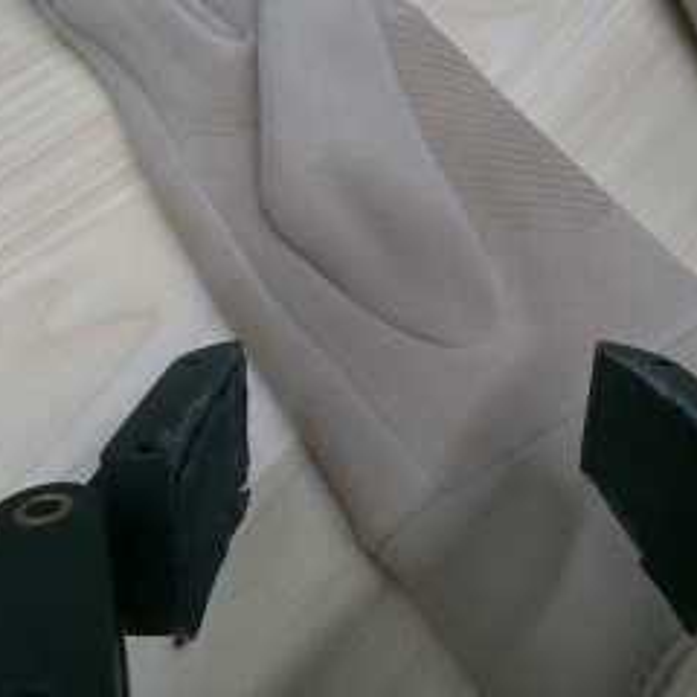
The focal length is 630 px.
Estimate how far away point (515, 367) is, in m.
0.119
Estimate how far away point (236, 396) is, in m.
0.094
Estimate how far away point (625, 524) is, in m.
0.089
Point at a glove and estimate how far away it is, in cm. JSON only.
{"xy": [425, 265], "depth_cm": 12.7}
